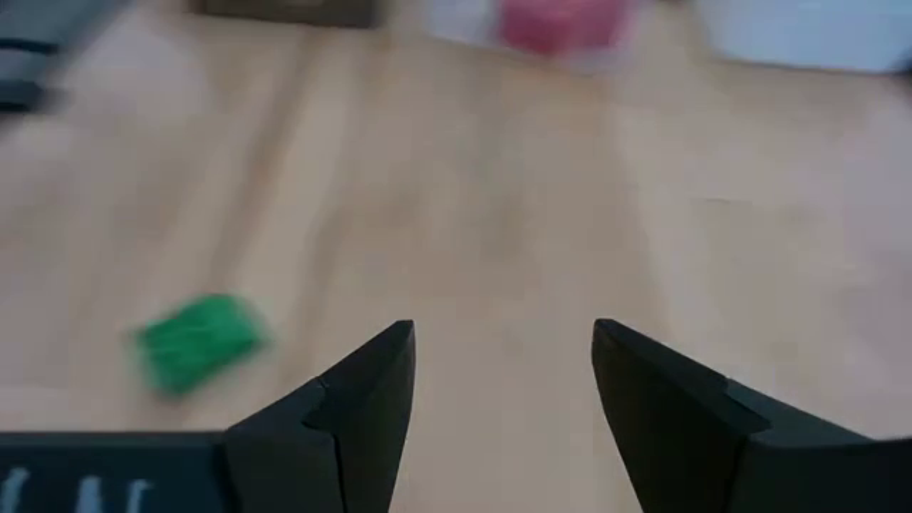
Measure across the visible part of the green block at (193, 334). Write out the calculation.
Real size ≈ 3.2 cm
Edge pixels: (178, 309), (217, 372)
Size in pixels = √((217 − 178)² + (372 − 309)²) = 74 px
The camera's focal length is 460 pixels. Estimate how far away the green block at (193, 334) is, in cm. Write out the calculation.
Depth = focal length × real size ÷ size in pixels = 460 × 3.2 ÷ 74 = 19.9 cm
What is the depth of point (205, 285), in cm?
22.9
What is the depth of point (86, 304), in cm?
21.7
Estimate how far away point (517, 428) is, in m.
0.201
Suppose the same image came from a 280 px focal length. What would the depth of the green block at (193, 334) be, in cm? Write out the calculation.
Depth = focal length × real size ÷ size in pixels = 280 × 3.2 ÷ 74 = 12.1 cm
